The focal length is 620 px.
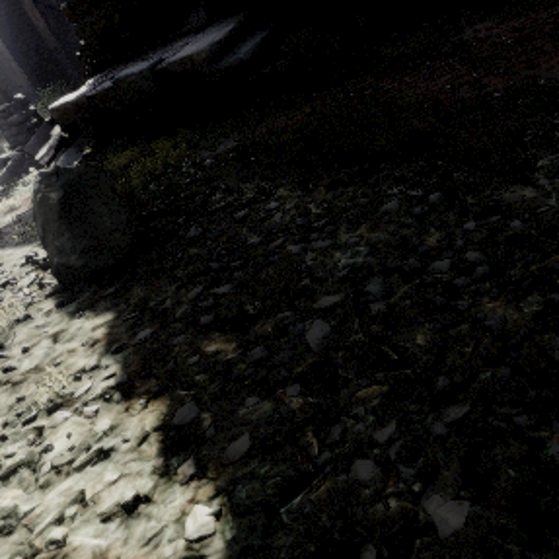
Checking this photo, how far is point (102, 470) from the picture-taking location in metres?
3.41

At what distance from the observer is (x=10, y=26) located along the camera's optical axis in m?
26.2

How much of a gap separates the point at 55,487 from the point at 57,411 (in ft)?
2.05

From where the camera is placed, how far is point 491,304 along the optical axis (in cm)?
320

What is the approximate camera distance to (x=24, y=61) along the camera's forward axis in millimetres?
26403

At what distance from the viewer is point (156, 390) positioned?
3.80 m

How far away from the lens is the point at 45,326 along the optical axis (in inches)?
203

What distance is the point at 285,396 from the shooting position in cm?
329

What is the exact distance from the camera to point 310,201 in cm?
516

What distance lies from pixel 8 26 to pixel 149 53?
17882mm

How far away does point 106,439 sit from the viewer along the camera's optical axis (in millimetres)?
3611

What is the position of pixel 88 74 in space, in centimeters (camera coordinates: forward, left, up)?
(1341, 405, 449)

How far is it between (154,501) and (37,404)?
1.36 m

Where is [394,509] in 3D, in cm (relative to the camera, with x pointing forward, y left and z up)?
(250, -45, -84)

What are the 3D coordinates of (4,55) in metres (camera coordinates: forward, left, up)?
(23.20, 10.00, 8.42)
